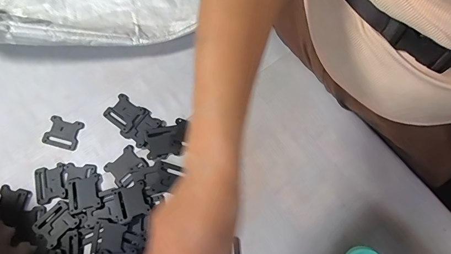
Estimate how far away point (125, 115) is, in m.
0.487
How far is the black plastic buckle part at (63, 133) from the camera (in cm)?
48.5
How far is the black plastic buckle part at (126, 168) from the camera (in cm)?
46.6
